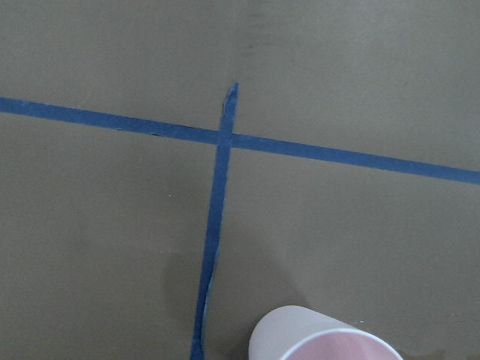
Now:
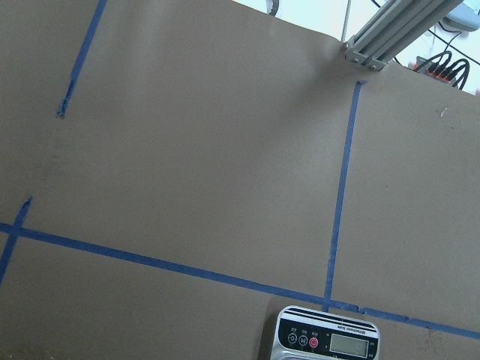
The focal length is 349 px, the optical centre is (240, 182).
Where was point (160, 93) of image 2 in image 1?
out of view
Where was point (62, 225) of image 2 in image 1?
[291, 124]
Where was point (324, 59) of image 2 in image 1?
out of view
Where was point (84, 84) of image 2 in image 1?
out of view
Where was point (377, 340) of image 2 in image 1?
out of view
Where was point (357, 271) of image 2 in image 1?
out of view
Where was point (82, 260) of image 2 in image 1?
[330, 176]
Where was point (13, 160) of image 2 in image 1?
[196, 26]
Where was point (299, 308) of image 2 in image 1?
out of view
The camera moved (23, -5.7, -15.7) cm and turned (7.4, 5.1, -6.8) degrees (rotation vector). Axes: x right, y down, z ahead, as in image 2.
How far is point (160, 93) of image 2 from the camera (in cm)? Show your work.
Match in image 1: out of view, so can't triangulate
Estimated depth ≈ 47.8 cm
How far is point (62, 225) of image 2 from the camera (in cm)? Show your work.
Match in image 1: (291, 124)
Lens distortion: small
Without the rotation = (291, 124) rotated by (-7.4, -5.1, 6.8) degrees = (263, 174)
Parallax in x = 263 - 62 = 201 px
Pixels from centre = 263 - 240 = 23 px
Depth = (focal length · move right - pixels from centre · move ahead) / parallax = (349 · 23 - 23 · (-15.7)) / 201 = (8027 - (-361.1)) / 201 = 8388.1 / 201 = 41.7 cm
